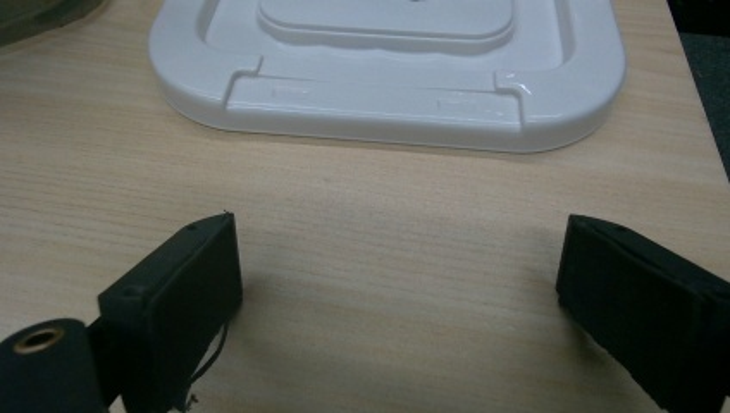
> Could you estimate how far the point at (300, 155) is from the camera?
12.6 cm
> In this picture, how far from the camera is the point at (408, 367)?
9.4 cm
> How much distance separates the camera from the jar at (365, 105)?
not found
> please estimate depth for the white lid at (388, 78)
13.2 cm
